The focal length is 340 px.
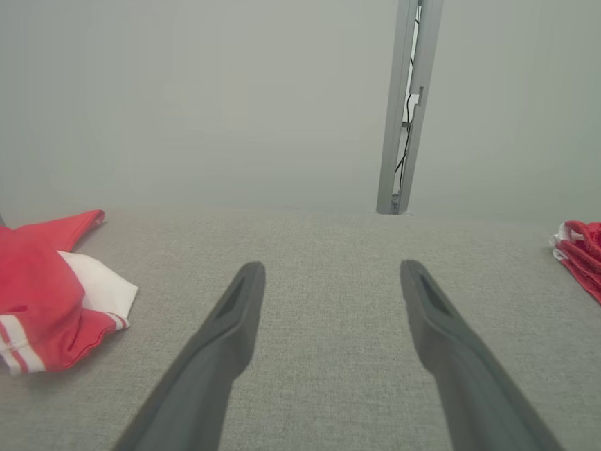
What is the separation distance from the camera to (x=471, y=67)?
592 millimetres

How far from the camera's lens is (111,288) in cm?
29.7

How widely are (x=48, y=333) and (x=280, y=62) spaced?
0.56 m

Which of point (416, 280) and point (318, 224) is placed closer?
point (416, 280)

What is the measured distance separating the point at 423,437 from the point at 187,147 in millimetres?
680

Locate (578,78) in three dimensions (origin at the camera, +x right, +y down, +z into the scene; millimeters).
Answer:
(508, -271, 570)

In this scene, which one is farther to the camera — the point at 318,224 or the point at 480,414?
the point at 318,224

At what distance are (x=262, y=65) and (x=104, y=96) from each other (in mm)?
316

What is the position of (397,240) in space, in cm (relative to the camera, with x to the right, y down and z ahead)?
(10.8, 1.8, 37.7)

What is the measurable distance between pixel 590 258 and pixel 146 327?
388 mm

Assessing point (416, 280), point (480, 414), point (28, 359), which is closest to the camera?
point (480, 414)

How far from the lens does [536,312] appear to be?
0.26 m

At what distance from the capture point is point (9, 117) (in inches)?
28.90

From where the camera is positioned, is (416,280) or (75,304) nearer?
(416,280)

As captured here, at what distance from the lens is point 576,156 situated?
633mm

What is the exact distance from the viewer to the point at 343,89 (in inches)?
25.17

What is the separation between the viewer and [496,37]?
56.4 cm

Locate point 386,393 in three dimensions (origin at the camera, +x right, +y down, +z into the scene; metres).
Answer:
(0.052, 0.104, 0.206)

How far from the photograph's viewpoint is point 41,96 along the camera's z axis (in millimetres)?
707

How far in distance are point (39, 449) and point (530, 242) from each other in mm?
461

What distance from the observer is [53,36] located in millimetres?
650

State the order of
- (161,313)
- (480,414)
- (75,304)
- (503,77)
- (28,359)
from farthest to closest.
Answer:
(503,77)
(161,313)
(75,304)
(28,359)
(480,414)

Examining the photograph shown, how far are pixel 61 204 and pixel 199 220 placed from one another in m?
0.57
